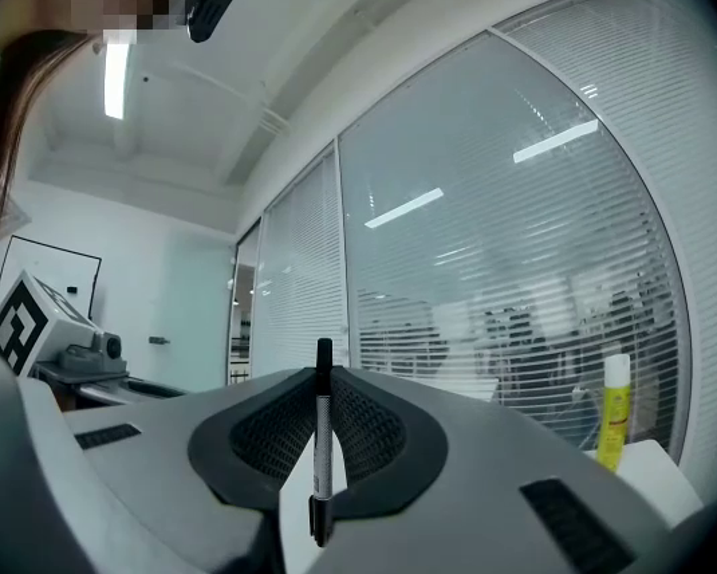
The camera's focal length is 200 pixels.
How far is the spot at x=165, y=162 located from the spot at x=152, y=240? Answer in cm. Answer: 121.1
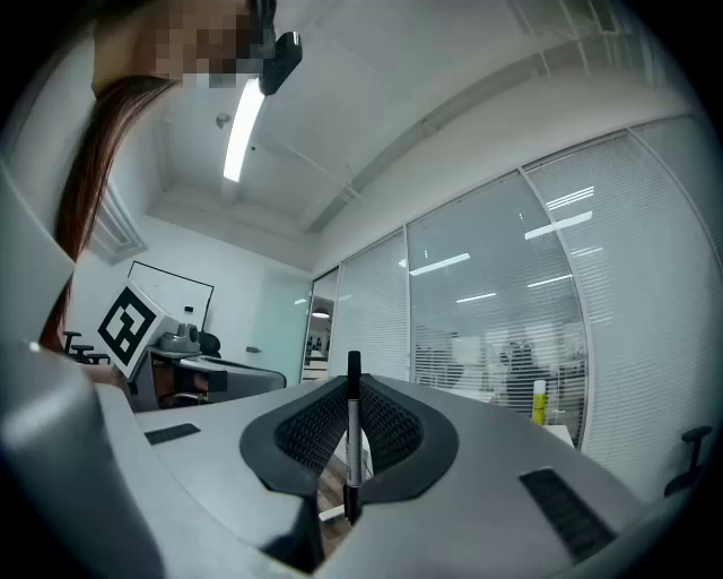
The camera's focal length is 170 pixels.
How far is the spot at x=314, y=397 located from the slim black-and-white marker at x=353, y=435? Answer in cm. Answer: 4.6
